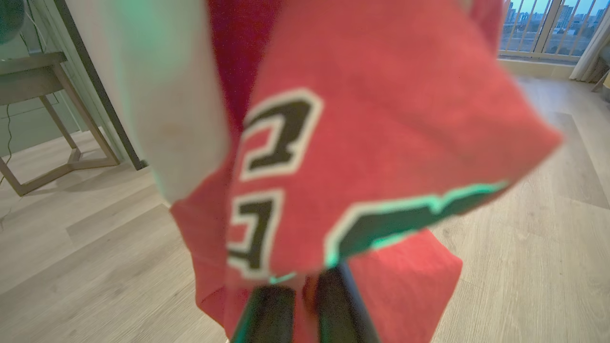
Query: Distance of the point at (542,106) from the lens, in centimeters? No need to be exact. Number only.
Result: 176
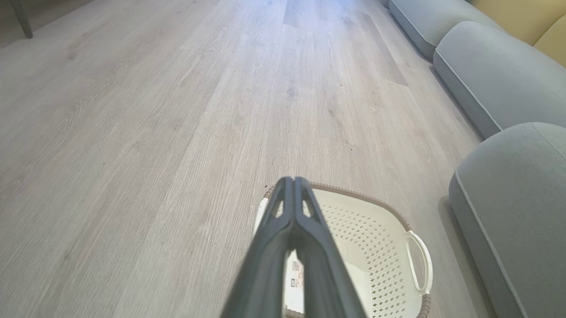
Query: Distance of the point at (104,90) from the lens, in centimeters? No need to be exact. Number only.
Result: 75
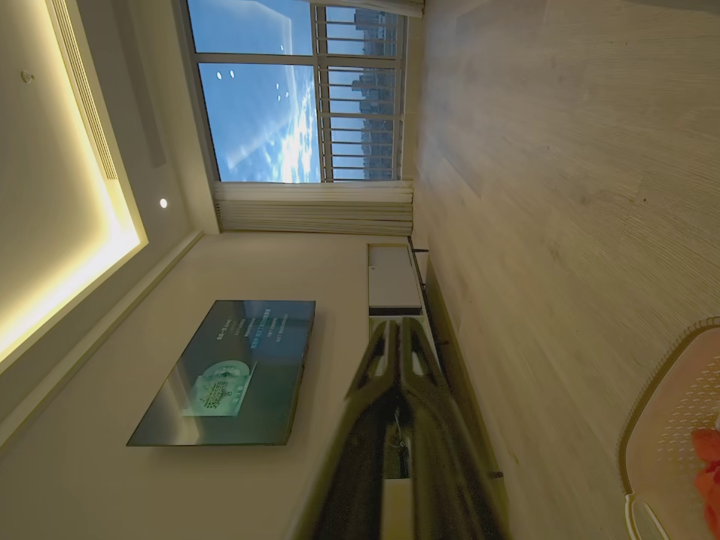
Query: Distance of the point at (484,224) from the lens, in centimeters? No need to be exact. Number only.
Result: 158
